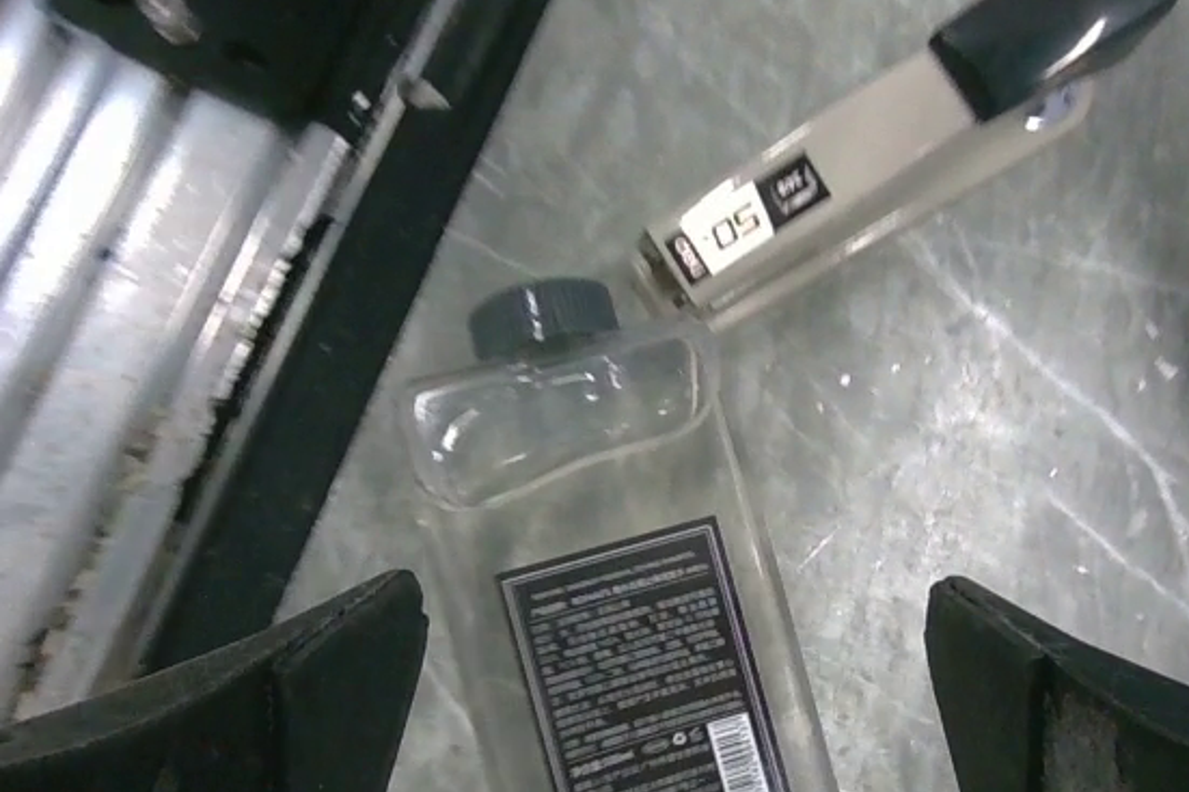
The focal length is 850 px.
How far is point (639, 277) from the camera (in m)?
0.234
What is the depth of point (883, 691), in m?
0.239
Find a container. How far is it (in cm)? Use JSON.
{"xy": [635, 687], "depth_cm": 18.5}
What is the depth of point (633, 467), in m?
0.232
